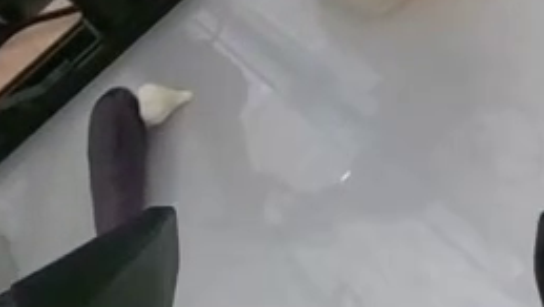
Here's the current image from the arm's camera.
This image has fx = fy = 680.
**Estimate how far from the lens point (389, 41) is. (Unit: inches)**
18.9

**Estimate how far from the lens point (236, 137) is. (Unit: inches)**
19.7

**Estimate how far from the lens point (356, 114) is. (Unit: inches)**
18.0

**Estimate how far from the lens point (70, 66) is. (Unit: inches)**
24.8

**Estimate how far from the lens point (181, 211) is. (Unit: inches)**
19.1

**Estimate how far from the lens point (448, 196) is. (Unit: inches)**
15.3

